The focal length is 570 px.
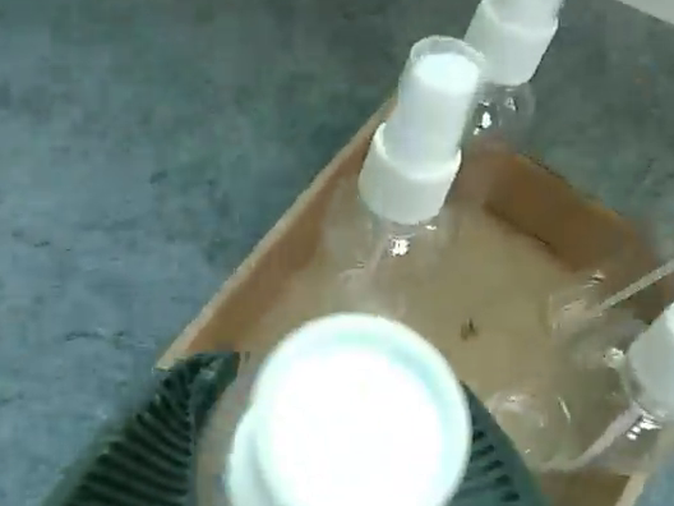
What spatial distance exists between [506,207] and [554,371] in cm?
7.4

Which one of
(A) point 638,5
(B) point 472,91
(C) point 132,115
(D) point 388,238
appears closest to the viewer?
(B) point 472,91

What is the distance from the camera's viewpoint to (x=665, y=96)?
299mm

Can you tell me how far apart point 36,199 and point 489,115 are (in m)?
0.207

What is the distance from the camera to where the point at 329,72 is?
0.983 ft

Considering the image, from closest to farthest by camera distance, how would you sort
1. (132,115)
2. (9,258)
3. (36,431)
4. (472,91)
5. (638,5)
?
(472,91) → (36,431) → (9,258) → (132,115) → (638,5)

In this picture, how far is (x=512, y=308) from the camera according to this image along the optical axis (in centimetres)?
25.2

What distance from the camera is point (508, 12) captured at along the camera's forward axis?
15.3cm

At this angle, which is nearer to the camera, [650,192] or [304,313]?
[304,313]

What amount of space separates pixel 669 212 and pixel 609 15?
18.6 centimetres

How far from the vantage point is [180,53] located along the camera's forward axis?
11.88 inches

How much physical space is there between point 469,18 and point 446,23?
0.044 ft

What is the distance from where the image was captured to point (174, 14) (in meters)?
0.311

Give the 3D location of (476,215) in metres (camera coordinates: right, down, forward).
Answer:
(0.065, -0.018, 0.269)

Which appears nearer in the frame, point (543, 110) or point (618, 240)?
point (618, 240)

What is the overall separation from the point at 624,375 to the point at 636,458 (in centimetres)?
3.1

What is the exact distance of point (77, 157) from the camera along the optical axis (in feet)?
0.906

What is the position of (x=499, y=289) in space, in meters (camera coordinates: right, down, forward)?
(0.072, 0.016, 0.256)

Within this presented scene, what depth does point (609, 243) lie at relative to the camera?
0.779ft

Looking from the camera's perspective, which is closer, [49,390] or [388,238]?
[388,238]

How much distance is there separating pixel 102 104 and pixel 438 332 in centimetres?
19.9

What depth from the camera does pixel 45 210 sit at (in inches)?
10.45

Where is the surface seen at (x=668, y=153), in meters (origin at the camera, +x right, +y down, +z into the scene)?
(0.163, -0.049, 0.285)
